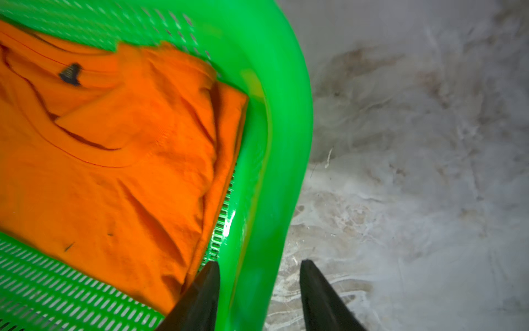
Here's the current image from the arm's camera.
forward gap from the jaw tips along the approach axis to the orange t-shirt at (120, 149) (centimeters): 8.6
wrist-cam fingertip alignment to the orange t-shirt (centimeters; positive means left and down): 12.4, -2.6
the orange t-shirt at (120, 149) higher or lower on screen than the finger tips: higher
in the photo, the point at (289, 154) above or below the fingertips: above
